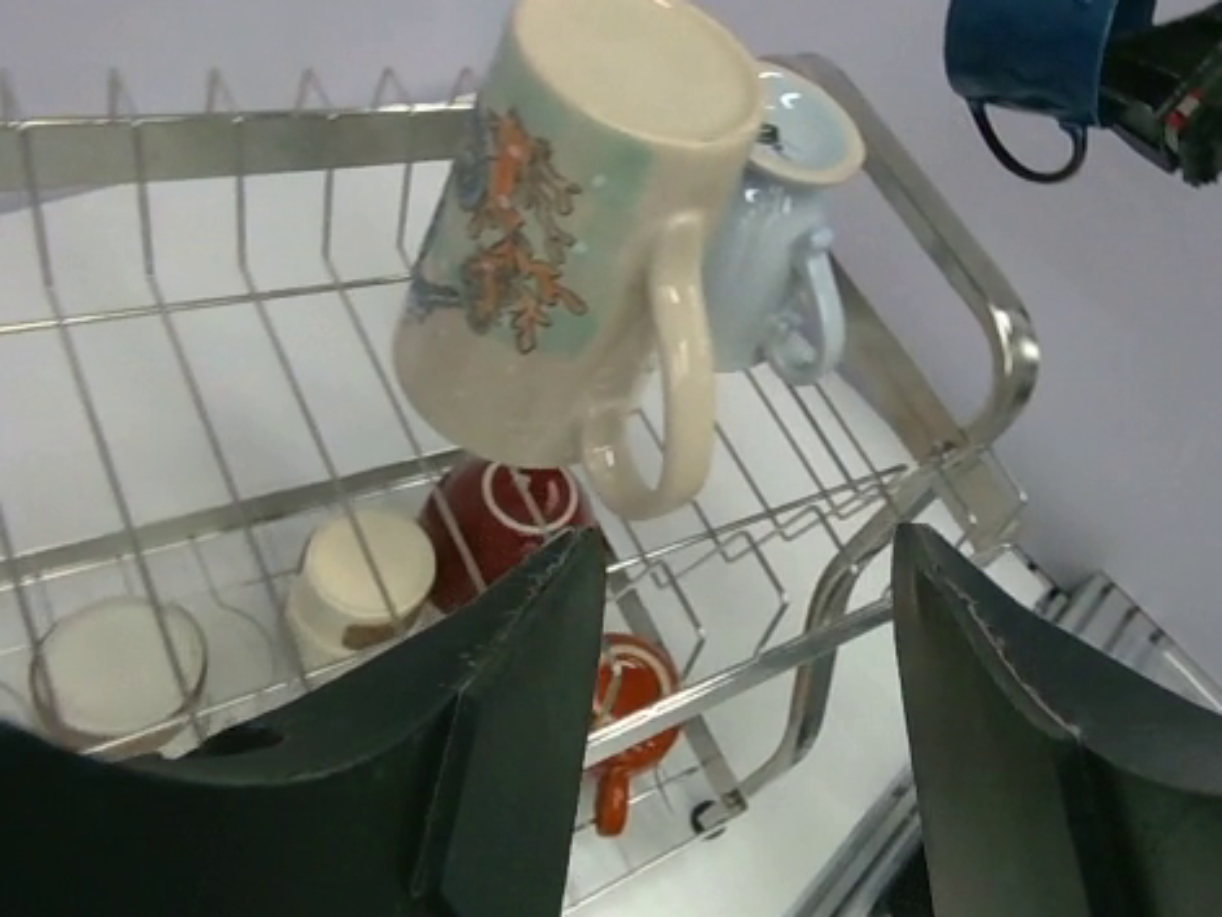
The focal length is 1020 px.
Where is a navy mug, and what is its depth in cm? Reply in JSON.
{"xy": [1039, 6], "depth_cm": 48.0}
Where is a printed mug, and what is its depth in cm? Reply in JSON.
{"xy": [596, 174], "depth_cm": 26.2}
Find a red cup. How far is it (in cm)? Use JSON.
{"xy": [508, 511], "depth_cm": 57.6}
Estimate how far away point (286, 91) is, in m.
0.812
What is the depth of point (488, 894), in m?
0.088
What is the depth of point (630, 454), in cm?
34.4
